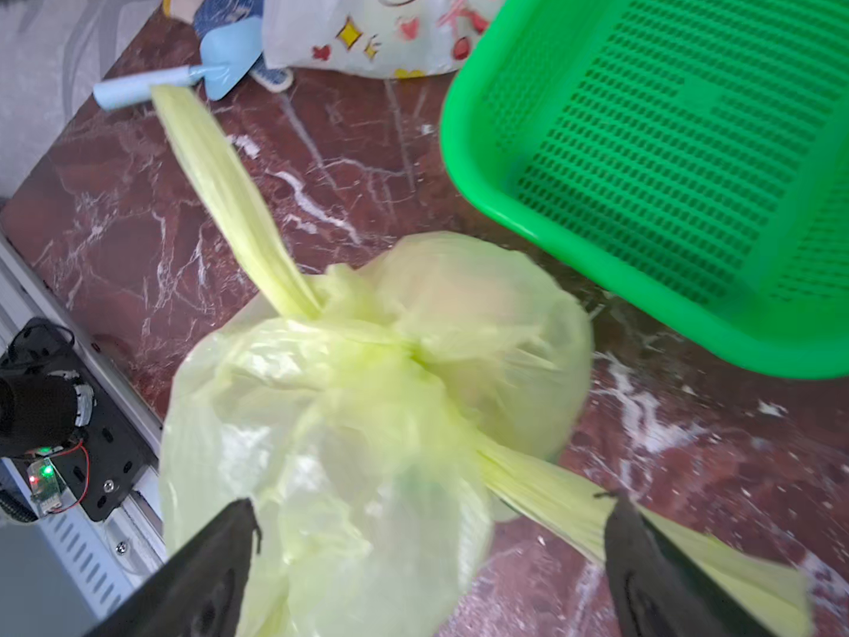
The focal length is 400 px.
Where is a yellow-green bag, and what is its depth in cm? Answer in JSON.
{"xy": [386, 393], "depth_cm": 14.6}
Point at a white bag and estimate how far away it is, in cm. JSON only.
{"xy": [377, 5], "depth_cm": 32.5}
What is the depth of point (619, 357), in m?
0.297
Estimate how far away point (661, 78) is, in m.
0.325
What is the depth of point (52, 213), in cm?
43.4
